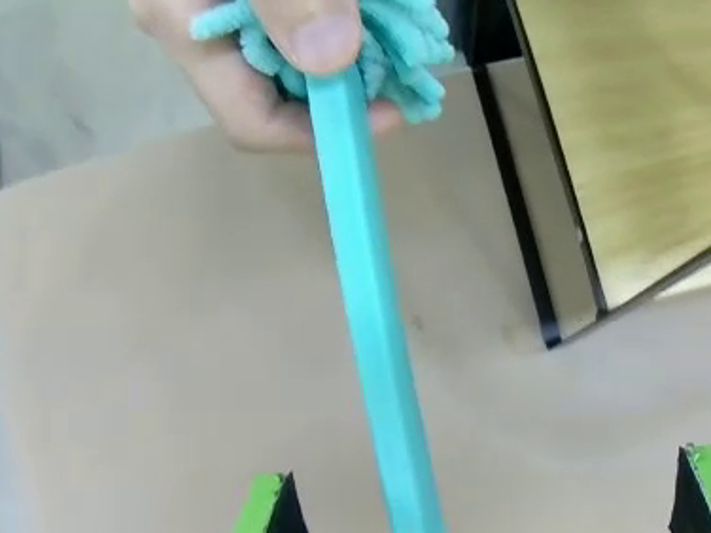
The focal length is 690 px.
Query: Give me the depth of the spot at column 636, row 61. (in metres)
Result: 0.290
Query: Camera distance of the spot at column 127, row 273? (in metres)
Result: 0.474
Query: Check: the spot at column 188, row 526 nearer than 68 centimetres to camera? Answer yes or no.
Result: yes
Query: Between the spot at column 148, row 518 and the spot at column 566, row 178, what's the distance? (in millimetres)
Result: 350
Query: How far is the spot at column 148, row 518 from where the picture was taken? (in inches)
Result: 17.2
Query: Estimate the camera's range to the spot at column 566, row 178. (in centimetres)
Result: 28.5
